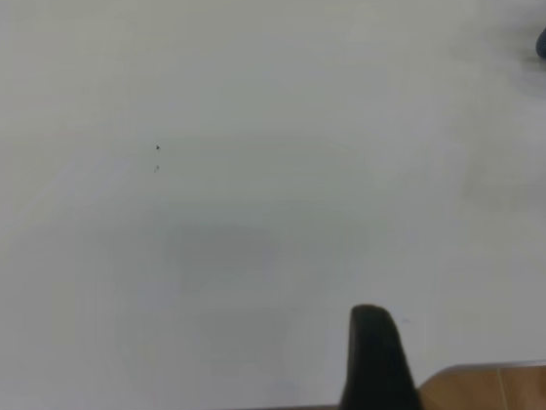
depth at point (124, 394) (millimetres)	463
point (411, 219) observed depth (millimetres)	527
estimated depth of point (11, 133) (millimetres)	571
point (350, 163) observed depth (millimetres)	553
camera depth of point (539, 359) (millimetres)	473
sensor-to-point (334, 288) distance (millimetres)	499
